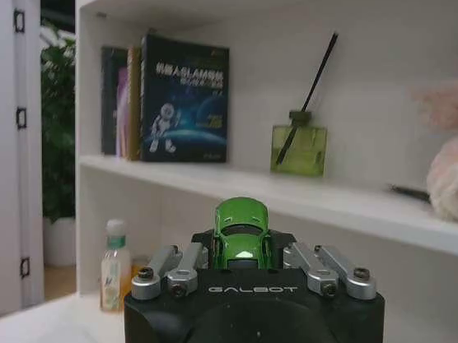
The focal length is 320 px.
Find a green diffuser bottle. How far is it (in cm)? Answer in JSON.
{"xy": [298, 143], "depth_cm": 57.8}
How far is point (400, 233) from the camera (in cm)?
28.8
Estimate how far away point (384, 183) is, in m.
0.52
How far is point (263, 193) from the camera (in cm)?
39.3
